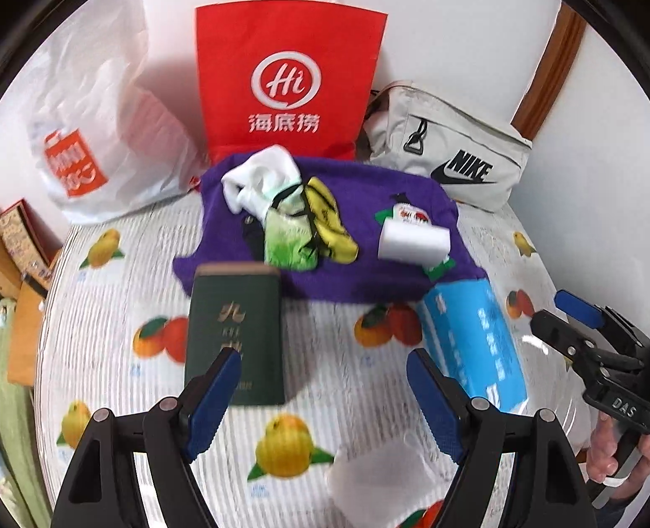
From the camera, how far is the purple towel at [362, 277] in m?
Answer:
0.260 m
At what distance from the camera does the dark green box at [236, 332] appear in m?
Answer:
0.183 m
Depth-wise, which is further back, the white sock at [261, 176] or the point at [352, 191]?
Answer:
the point at [352, 191]
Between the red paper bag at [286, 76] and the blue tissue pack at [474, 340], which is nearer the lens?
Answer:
the blue tissue pack
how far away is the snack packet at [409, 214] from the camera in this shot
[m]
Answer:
0.365 m
